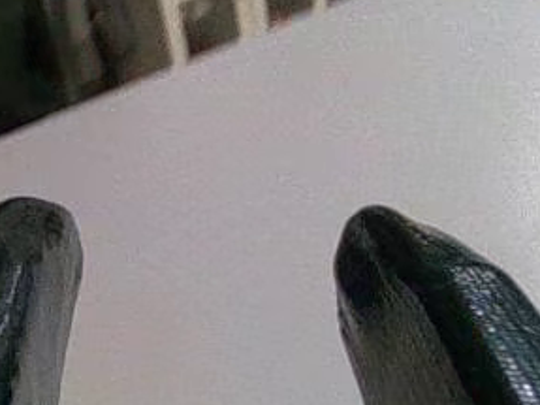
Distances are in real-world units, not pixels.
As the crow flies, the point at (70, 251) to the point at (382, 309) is 40 mm.
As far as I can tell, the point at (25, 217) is 85 mm from the camera.
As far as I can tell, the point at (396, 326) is 85 mm from the camera.
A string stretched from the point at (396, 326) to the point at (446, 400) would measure 14 mm.
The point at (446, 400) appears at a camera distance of 73 mm.
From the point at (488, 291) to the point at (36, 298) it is 43 mm.
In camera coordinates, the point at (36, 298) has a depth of 74 mm.
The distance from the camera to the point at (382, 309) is 89 mm.
